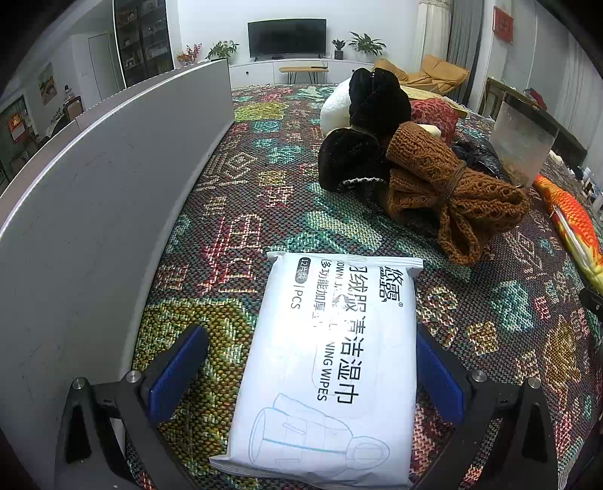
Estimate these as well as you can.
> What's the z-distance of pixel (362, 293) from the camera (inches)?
approx. 4.1 inches
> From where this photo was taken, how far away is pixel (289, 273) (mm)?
approx. 112 millimeters
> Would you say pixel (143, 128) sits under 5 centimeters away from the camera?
no
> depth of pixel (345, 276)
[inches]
approx. 4.3 inches
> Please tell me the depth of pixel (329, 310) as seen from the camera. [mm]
approx. 100 millimeters
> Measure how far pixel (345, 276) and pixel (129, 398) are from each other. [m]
approx. 0.105 meters
